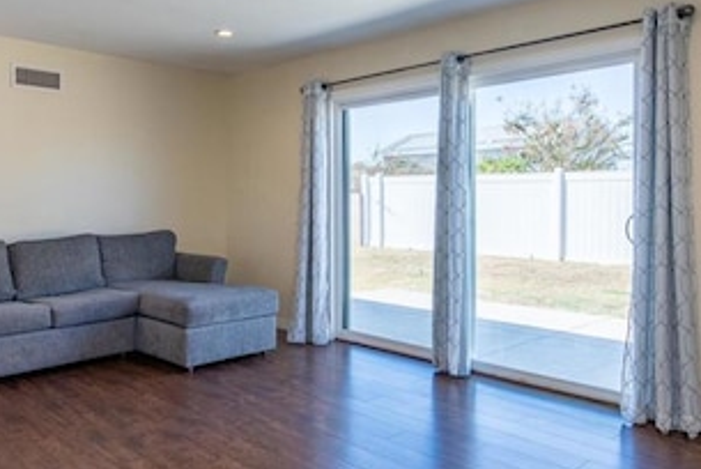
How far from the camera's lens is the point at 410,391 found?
3.89 metres

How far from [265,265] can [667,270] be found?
11.6 feet

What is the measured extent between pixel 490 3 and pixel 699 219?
1.80 m

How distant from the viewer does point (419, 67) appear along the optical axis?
453 cm

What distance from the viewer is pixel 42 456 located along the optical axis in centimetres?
281

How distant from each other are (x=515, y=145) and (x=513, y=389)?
5.23 feet

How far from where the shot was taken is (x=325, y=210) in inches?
201

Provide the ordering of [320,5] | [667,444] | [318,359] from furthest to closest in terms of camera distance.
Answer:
[318,359] → [320,5] → [667,444]

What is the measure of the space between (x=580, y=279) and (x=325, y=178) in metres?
2.18

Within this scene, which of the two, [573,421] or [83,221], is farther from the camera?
[83,221]

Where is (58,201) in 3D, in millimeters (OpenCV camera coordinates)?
(-2463, -280, 4978)

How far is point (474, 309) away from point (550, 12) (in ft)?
6.52

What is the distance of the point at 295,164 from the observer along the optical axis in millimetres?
5525

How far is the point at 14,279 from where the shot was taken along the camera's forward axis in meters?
4.39

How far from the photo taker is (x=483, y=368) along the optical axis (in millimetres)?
4293

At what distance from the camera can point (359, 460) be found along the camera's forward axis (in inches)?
112

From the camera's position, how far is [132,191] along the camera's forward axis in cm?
549

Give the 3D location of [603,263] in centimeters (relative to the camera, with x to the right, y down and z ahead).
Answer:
(151, 17, 377)

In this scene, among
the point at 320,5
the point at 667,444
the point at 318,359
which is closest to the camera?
the point at 667,444

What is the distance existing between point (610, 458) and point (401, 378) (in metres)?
1.51

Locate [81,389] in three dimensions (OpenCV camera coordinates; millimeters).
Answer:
(-1735, 996, 3822)

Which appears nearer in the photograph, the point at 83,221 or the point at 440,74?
the point at 440,74

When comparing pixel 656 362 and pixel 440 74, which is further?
pixel 440 74
